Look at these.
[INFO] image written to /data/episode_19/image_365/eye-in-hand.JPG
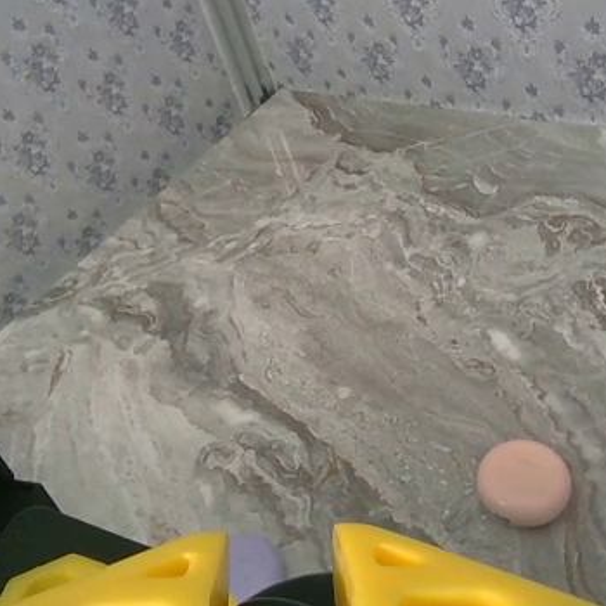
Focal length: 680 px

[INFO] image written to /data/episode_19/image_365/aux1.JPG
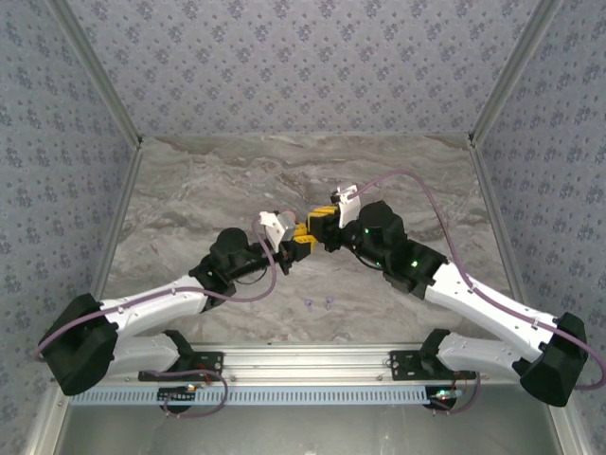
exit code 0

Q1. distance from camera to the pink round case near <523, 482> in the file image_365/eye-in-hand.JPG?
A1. The depth is 14.5 inches.

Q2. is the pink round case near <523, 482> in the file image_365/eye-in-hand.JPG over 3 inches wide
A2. no

